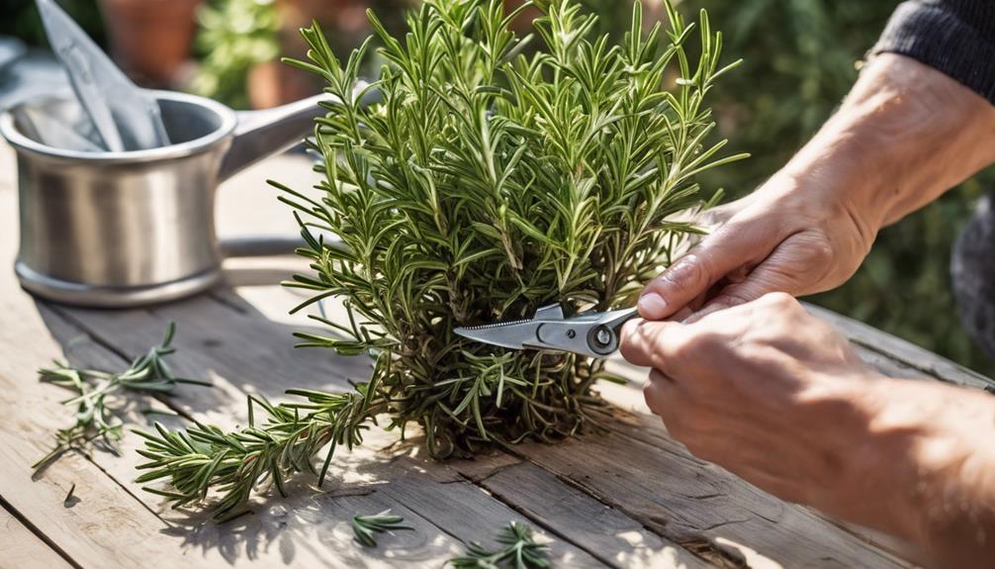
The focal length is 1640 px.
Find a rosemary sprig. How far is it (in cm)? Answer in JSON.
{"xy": [255, 447], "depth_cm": 98.7}
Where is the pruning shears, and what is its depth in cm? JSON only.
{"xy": [556, 332], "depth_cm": 98.6}
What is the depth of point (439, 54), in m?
0.970
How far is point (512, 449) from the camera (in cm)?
105.0
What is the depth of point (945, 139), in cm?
124.8
